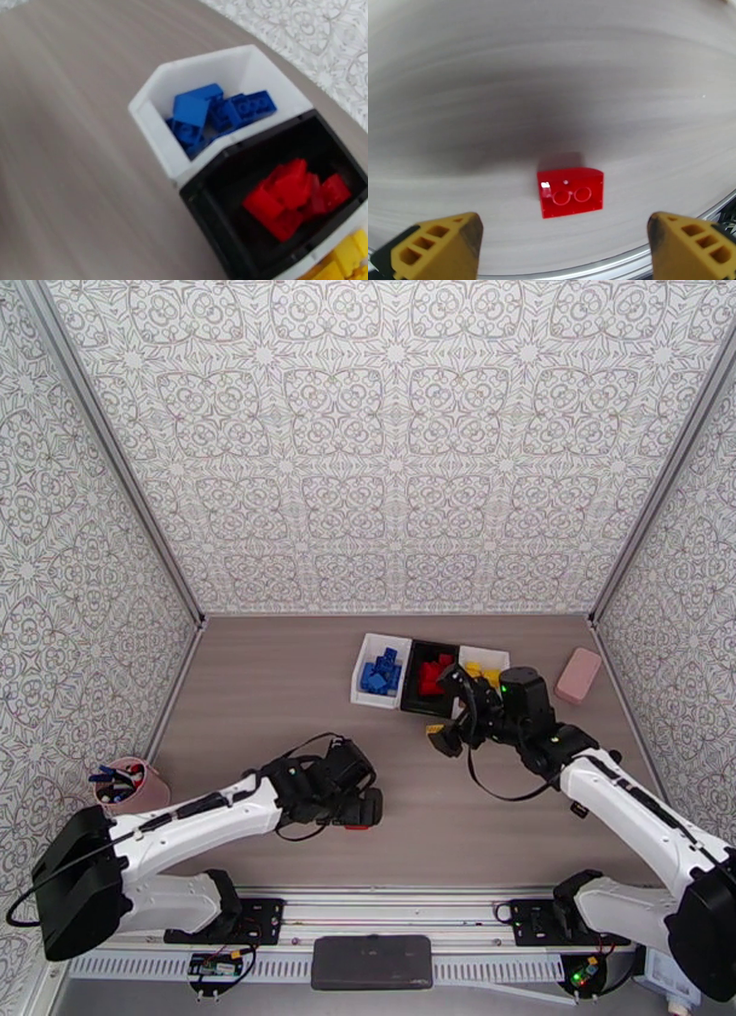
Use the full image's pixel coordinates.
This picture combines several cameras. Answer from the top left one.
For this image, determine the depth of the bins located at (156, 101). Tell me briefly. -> It's about 35.0 centimeters away.
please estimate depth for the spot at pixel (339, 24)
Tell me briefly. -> The depth is 41.5 centimeters.
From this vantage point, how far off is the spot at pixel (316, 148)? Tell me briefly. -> Somewhere near 32.6 centimeters.
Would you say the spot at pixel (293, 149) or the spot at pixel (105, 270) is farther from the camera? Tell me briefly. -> The spot at pixel (293, 149) is more distant.
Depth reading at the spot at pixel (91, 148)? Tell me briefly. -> Its depth is about 33.8 centimeters.
